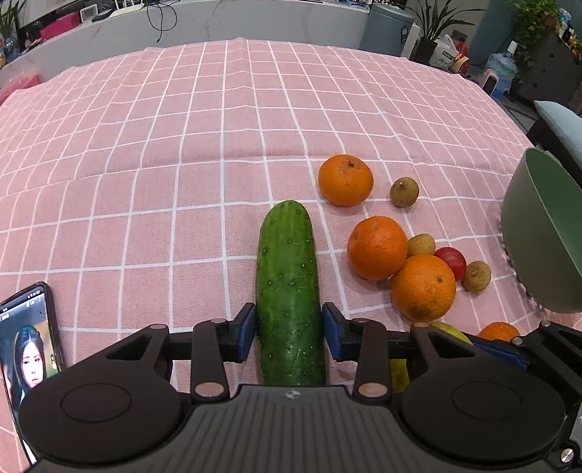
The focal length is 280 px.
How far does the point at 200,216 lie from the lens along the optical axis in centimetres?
21.1

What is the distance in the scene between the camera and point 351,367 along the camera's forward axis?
163 millimetres

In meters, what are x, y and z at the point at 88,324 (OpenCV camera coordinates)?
(-0.146, 0.062, 0.153)

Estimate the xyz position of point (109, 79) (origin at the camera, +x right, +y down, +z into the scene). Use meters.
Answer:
(-0.298, -0.261, 0.327)

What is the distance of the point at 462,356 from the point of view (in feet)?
0.231

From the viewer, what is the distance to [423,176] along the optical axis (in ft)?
0.895

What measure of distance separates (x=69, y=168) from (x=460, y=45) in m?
2.642

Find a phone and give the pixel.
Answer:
[28, 341]

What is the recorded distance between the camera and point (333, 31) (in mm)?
1321

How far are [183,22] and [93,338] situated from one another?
164.2 centimetres

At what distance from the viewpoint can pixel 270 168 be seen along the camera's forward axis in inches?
9.73

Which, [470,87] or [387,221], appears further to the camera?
[470,87]

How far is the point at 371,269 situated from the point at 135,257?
6.74 inches

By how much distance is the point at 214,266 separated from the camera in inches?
7.56

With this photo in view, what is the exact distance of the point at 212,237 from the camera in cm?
20.4

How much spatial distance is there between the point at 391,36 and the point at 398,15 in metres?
0.148

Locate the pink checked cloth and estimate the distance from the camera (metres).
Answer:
[179, 144], 0.252 metres

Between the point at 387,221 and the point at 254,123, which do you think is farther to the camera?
the point at 254,123

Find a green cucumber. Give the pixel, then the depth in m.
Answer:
(289, 289), 0.141 m

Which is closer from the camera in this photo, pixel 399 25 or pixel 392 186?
pixel 392 186
